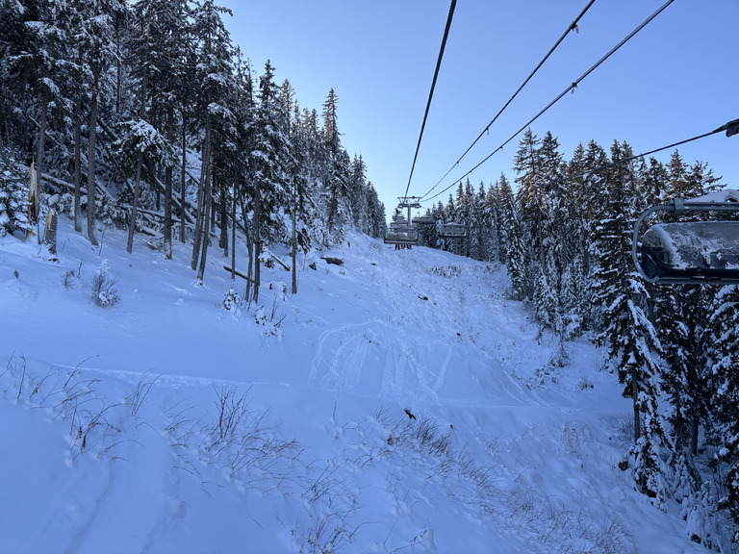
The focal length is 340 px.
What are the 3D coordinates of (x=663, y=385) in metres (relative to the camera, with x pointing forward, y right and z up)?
(15.82, 13.74, -5.06)

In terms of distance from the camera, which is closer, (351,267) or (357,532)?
(357,532)

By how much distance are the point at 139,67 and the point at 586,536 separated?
1086 inches

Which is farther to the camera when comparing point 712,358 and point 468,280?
point 468,280

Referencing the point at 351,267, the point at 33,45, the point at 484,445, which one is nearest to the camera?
the point at 484,445

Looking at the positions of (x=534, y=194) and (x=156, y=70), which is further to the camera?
(x=534, y=194)

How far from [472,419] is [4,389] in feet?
40.0

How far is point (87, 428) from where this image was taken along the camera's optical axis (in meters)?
3.95

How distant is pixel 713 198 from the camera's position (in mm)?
3098

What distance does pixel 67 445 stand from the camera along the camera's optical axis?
3.55 meters

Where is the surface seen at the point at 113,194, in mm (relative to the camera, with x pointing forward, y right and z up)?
(26047, -19728, 6329)

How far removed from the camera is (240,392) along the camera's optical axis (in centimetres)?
695

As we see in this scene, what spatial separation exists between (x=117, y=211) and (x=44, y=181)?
159 inches

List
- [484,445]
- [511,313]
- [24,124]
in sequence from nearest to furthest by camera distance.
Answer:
[484,445] → [24,124] → [511,313]

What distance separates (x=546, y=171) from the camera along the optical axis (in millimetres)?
31281

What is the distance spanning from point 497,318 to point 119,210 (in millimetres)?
29389

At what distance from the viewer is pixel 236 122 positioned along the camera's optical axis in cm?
1841

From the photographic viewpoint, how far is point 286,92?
4738 centimetres

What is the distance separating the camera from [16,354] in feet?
17.2

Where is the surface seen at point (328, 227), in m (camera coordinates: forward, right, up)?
(42.03, -5.08, 6.15)

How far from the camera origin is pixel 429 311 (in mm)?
27203

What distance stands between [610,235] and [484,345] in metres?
10.8

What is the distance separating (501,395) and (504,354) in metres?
6.21
